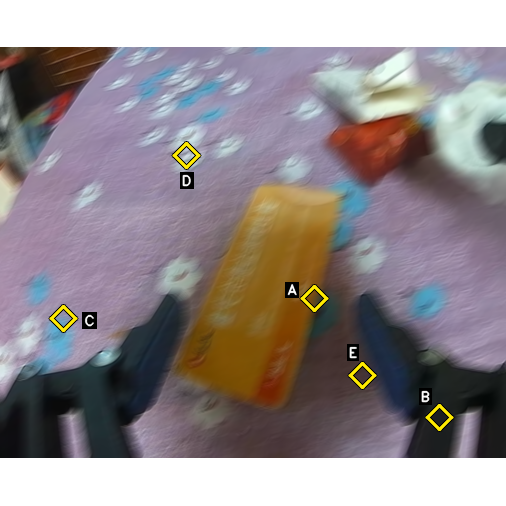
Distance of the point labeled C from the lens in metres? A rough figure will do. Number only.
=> 0.16
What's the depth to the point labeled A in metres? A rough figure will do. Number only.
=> 0.12
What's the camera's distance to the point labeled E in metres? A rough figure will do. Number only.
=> 0.12
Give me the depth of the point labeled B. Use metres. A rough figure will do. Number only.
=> 0.05
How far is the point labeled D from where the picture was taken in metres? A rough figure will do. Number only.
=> 0.21
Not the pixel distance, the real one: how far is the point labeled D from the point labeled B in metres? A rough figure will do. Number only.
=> 0.21
